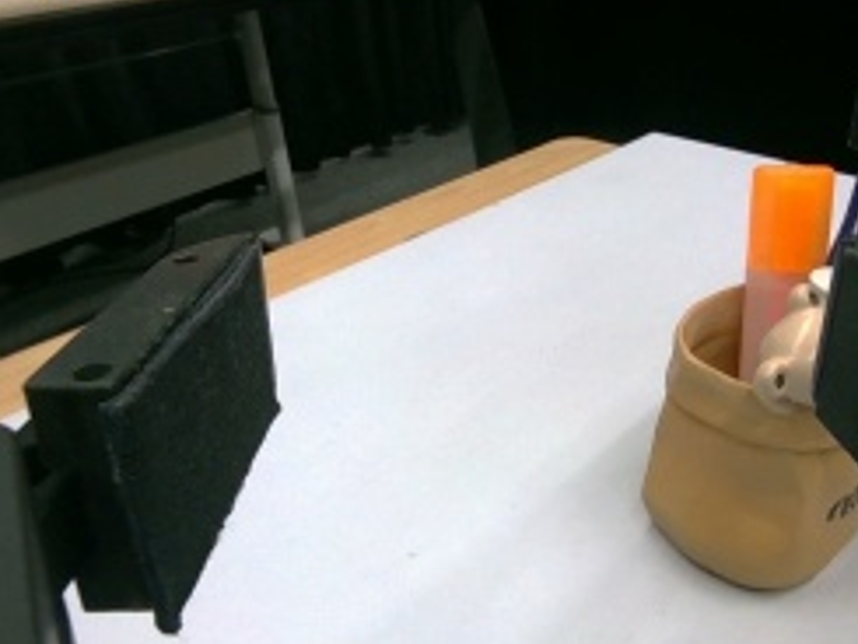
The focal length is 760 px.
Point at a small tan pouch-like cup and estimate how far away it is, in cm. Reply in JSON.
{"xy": [754, 484], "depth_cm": 23.6}
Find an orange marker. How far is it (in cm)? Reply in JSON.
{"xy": [793, 201], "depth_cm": 25.4}
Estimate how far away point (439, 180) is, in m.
2.361
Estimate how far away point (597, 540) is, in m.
0.279
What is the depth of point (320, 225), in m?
2.115
